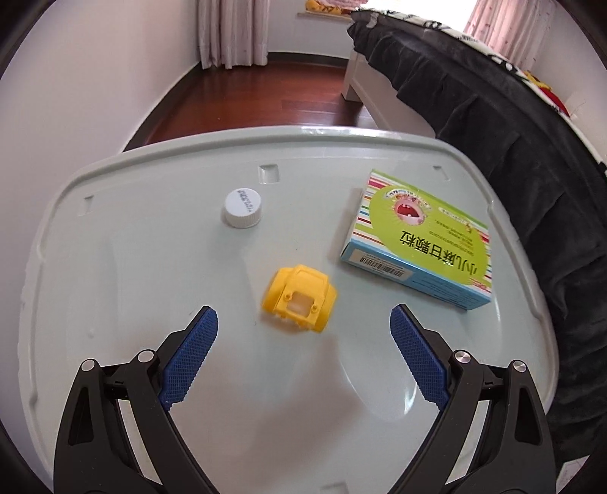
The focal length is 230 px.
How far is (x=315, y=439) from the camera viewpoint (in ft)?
0.38

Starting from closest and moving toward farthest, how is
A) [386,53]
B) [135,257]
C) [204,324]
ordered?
[204,324]
[135,257]
[386,53]

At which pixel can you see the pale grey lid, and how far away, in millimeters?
(151, 288), 153 millimeters

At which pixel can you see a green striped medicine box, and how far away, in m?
[419,243], 0.166 m

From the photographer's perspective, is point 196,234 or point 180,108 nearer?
point 196,234

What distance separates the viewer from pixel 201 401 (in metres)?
0.12

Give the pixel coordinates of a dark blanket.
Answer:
(531, 160)

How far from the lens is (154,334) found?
0.14 m

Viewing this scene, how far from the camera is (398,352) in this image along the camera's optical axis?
0.504 feet

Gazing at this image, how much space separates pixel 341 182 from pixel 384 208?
68 millimetres

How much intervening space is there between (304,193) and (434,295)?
0.15 m

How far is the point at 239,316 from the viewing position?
155mm

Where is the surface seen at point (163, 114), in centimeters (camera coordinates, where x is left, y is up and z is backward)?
(69.4, 64.3, -84.8)

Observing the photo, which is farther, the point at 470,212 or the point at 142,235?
the point at 470,212

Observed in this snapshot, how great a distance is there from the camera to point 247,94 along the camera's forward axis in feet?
3.37

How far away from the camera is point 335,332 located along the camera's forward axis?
158 millimetres

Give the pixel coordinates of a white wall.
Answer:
[76, 95]

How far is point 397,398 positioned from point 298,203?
0.601 ft

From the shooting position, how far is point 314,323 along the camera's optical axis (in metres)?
0.14

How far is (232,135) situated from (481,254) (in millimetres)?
292

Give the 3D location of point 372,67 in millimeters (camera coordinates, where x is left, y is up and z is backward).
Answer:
(-230, 612, -599)

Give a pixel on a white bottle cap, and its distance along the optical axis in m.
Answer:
(242,208), 0.179 m
